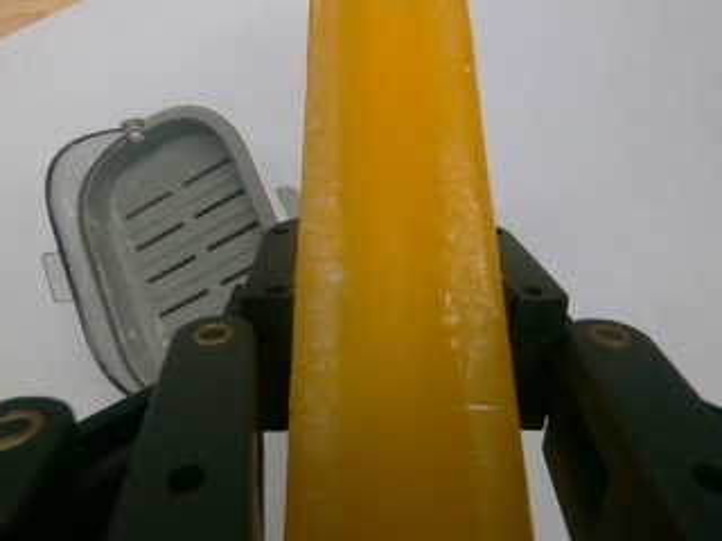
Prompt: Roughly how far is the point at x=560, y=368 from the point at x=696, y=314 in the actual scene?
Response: About 21.2 centimetres.

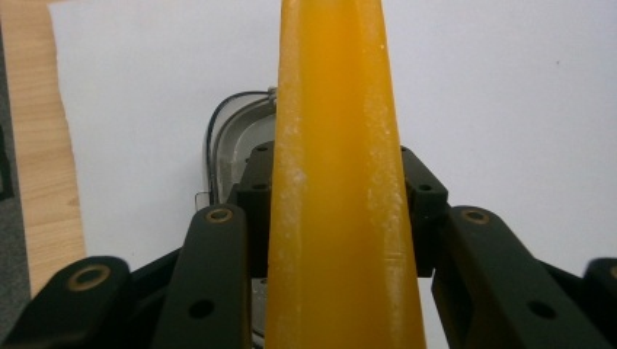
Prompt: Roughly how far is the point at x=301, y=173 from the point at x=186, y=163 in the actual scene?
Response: About 14.4 centimetres.

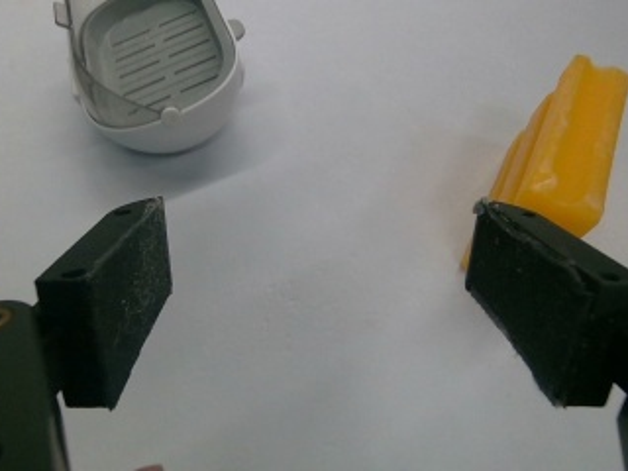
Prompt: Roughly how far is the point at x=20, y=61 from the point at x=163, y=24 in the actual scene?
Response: About 11.1 centimetres.

